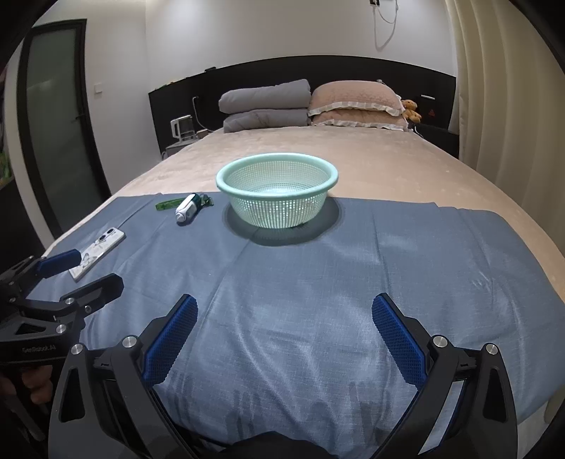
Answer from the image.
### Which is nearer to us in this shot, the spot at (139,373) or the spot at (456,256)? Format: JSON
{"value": "spot at (139,373)"}

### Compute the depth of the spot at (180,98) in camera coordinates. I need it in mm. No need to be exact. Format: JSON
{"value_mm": 1630}

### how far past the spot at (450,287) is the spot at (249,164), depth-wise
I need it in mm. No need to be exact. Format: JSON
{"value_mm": 212}

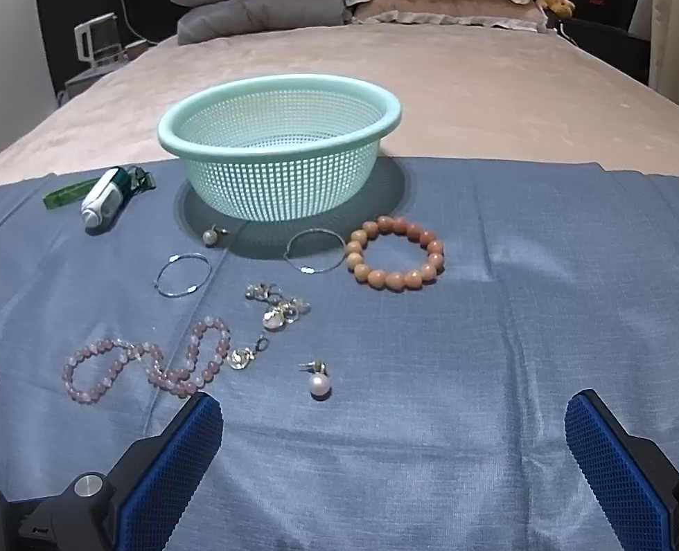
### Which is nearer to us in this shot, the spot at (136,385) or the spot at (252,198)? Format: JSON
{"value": "spot at (136,385)"}

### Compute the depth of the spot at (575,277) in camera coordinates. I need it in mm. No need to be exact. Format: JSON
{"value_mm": 263}

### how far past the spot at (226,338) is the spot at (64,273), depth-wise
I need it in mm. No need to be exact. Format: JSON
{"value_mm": 65}

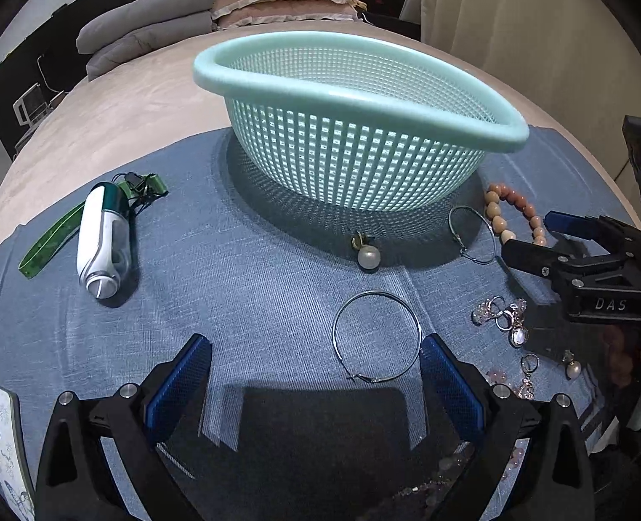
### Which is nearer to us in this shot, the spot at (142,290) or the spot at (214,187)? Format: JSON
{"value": "spot at (142,290)"}

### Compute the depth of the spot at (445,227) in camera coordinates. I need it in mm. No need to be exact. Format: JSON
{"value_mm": 142}

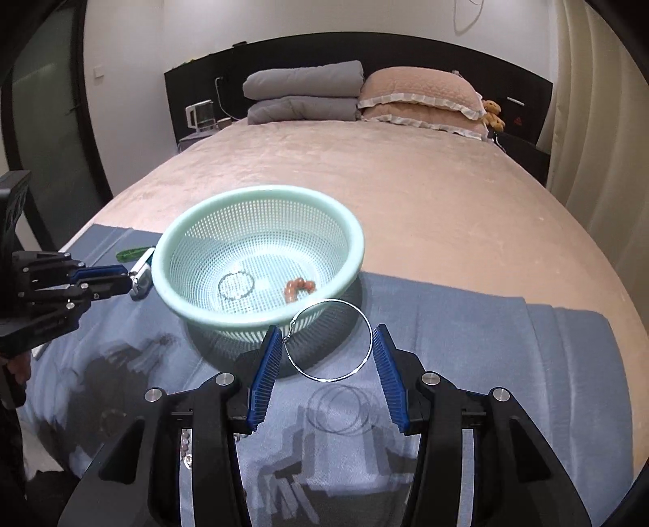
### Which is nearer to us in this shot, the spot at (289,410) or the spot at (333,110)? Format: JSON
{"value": "spot at (289,410)"}

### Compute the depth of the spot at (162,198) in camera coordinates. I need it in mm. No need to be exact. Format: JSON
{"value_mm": 494}

